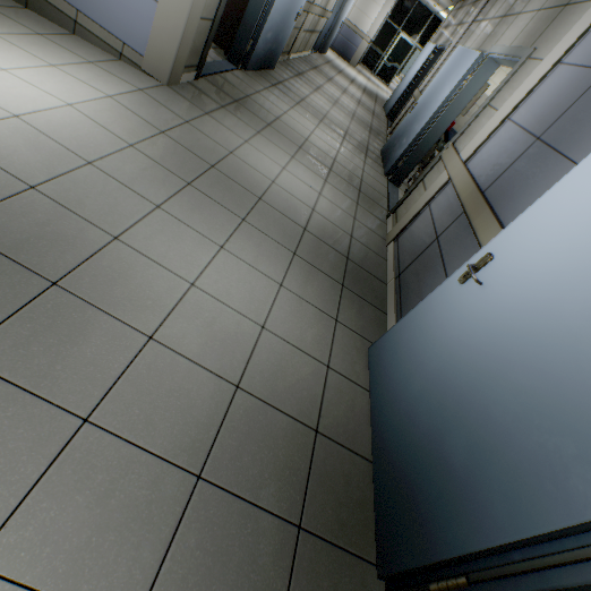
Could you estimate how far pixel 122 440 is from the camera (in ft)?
4.56

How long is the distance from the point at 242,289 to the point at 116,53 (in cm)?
325

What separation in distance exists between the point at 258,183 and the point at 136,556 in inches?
123

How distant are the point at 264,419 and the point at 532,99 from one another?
3447mm

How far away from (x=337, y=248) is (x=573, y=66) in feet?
7.36

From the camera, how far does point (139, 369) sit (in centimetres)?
163

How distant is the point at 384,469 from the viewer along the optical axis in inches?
72.6

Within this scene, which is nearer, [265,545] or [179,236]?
[265,545]

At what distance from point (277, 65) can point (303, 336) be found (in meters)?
7.42

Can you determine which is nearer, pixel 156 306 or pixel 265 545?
pixel 265 545

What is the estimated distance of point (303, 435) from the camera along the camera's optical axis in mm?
1874

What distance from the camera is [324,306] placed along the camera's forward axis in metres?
2.79

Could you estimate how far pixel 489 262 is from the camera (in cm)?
198

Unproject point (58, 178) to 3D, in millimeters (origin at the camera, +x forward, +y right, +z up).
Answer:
(2181, -1411, 688)

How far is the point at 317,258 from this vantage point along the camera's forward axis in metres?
3.23

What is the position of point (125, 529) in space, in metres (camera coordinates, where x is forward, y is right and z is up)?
(1.20, -0.59, -0.82)

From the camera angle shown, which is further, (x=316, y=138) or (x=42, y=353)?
(x=316, y=138)

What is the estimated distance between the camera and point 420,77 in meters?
10.5

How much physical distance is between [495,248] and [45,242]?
2.34 m

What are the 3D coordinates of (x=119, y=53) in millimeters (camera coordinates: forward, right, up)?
(3892, -1826, 2486)

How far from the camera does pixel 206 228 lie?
2.65m

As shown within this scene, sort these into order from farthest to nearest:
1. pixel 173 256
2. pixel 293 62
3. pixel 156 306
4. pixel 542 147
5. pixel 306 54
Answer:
pixel 306 54 → pixel 293 62 → pixel 542 147 → pixel 173 256 → pixel 156 306

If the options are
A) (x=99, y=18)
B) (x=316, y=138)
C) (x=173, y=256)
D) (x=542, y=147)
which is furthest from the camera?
(x=316, y=138)
